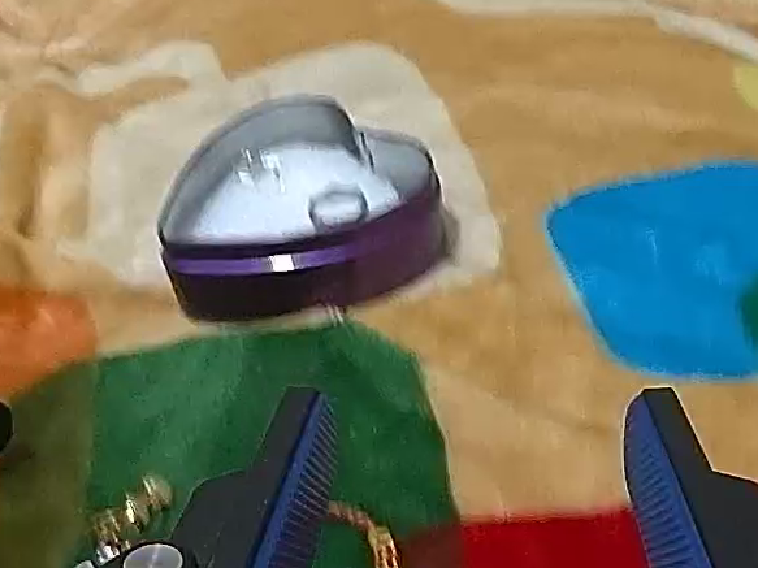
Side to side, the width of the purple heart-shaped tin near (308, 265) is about 9.8 centimeters.
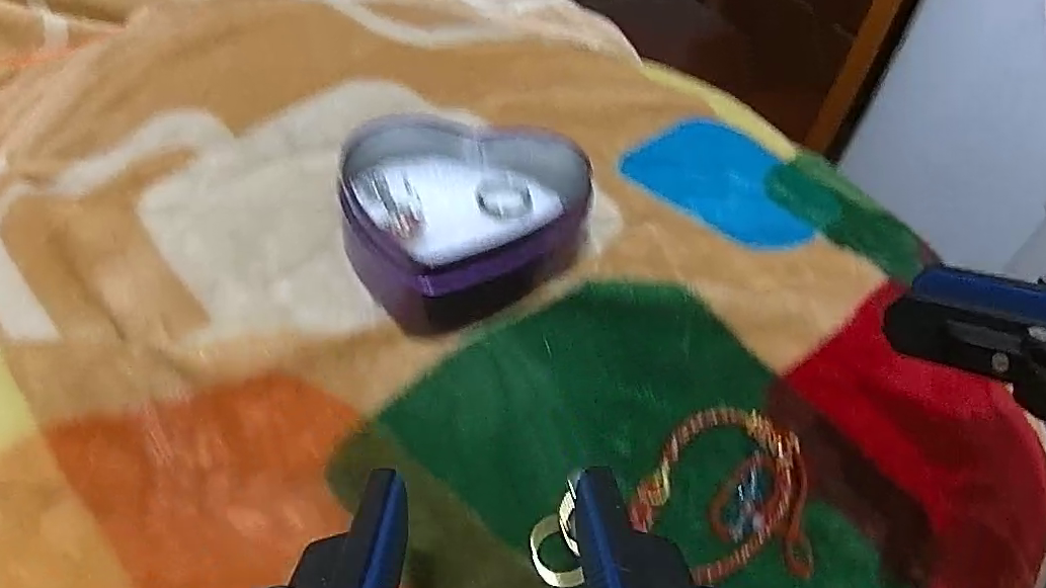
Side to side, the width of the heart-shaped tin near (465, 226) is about 8.8 centimeters.
